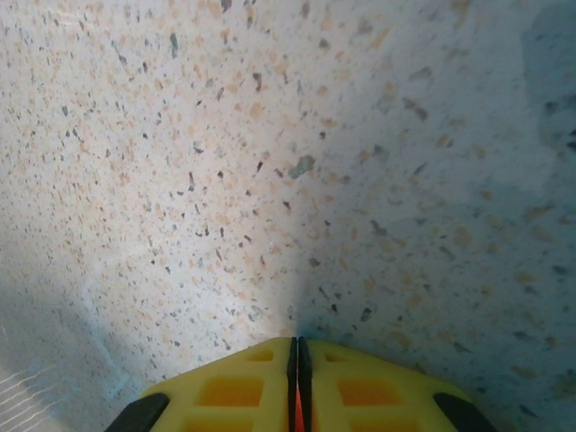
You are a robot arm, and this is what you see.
### From this vantage point, how far off is the spot at (21, 248)?
22.7 cm

### How far from the camera would you say the spot at (465, 19) is?
5.2 cm

### Which is at a greater distance from the camera, the spot at (298, 318) or the spot at (204, 375)?
The spot at (298, 318)

### What's the distance from my viewpoint to the spot at (433, 280)?
6.6 cm

### Camera-to-spot at (315, 261) range?
8.2 cm

### What distance separates the spot at (298, 318) from the spot at (315, 261)?
1.8 cm

### At what distance from the camera does the spot at (273, 70) appear?
7.4 cm

